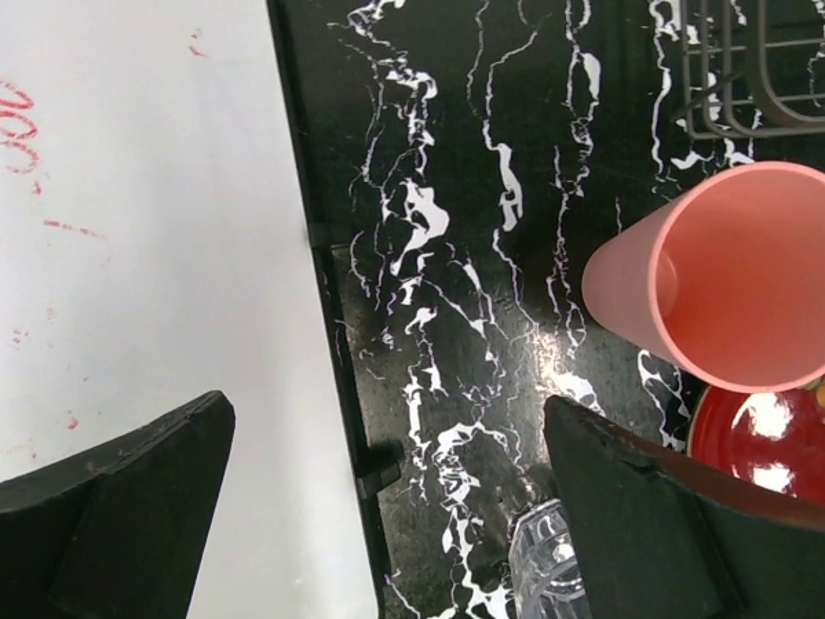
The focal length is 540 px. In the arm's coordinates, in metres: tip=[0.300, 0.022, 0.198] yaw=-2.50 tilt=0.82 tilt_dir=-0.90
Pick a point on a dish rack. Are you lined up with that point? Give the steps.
Dish rack: pixel (758, 58)
Spot straight below the gripper: (403, 353)
Offset right in the image ≈ 0.140 m
Offset up in the image ≈ 0.127 m
Image right, in the arm's axes = (cos(yaw), sin(yaw)) = (cos(-2.50), sin(-2.50)) = (-0.801, -0.598)
Image up, in the arm's axes = (-sin(yaw), cos(yaw)) = (0.598, -0.801)
Move = offset right × image right + offset up × image up = 0.140 × (-0.801, -0.598) + 0.127 × (0.598, -0.801) = (-0.036, -0.185) m
Target = tip + move = (0.300, 0.022) + (-0.036, -0.185) = (0.264, -0.163) m
Distance to move = √((-0.036)² + (-0.185)²) = 0.188 m
Lined up (within 0.02 m)? 0.188 ≥ 0.02, so no
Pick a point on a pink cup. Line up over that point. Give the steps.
Pink cup: pixel (718, 283)
Spot straight below the gripper: (403, 353)
Offset right in the image ≈ 0.170 m
Offset up in the image ≈ 0.044 m
Image right, in the arm's axes = (cos(yaw), sin(yaw)) = (cos(-2.50), sin(-2.50)) = (-0.801, -0.598)
Image up, in the arm's axes = (-sin(yaw), cos(yaw)) = (0.598, -0.801)
Move = offset right × image right + offset up × image up = 0.170 × (-0.801, -0.598) + 0.044 × (0.598, -0.801) = (-0.110, -0.137) m
Target = tip + move = (0.300, 0.022) + (-0.110, -0.137) = (0.190, -0.115) m
Distance to move = √((-0.110)² + (-0.137)²) = 0.176 m
Already lined up (within 0.02 m)? 0.176 ≥ 0.02, so no
